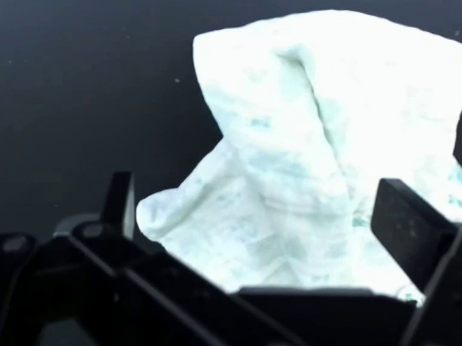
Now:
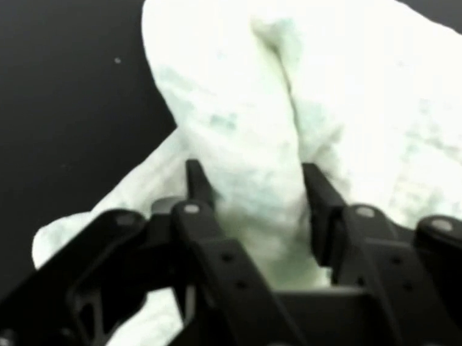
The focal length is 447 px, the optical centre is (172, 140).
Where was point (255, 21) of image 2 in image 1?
[275, 48]
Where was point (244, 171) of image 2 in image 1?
[276, 152]
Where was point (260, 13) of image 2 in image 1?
[279, 42]
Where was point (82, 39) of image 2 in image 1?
[150, 67]
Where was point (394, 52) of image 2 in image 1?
[378, 56]
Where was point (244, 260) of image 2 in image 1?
on the gripper
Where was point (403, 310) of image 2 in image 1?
on the gripper
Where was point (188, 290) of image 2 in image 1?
on the gripper
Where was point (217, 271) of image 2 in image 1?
on the gripper
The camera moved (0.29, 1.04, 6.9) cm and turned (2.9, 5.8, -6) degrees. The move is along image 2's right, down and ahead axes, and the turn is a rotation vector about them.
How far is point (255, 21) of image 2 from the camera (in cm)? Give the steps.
In image 1: (275, 48)
Lens distortion: small
Without the rotation = (275, 48) rotated by (-2.9, -5.8, 6) degrees = (235, 81)
Shift in y = 81 - 21 = 60 px
Pixels from centre = 81 - 140 = -59 px
Depth = (focal length * move down - pixels from centre * move ahead) / shift = (447 * 1.04 - (-59) * 6.9) / 60 = (464.88 - (-407.1)) / 60 = 871.98 / 60 = 14.5 cm
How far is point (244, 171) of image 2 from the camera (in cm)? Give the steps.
In image 1: (276, 152)
Lens distortion: small
Without the rotation = (276, 152) rotated by (-2.9, -5.8, 6) degrees = (227, 183)
Shift in x = 227 - 244 = -17 px
Pixels from centre = 227 - 172 = 55 px
Depth = (focal length * move right - pixels from centre * move ahead) / shift = (447 * 0.29 - 55 * 6.9) / (-17) = (129.63 - 379.5) / (-17) = -249.87 / (-17) = 14.7 cm
